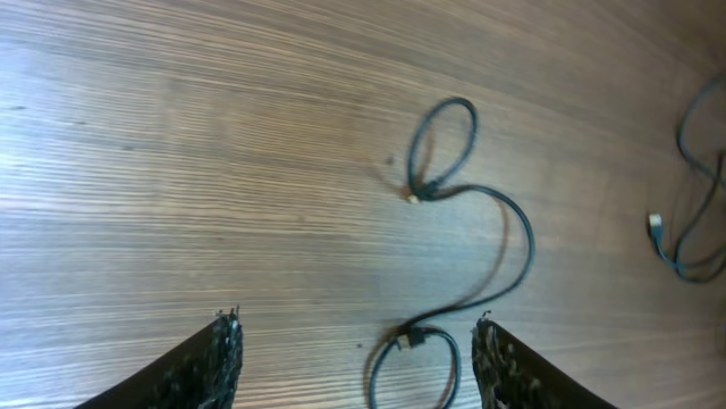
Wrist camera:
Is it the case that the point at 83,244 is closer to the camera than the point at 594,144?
Yes

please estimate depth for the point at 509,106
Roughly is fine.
37 centimetres

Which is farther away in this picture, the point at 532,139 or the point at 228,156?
The point at 532,139

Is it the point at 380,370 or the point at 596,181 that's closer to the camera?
The point at 380,370

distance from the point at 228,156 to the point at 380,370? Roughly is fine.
23 centimetres

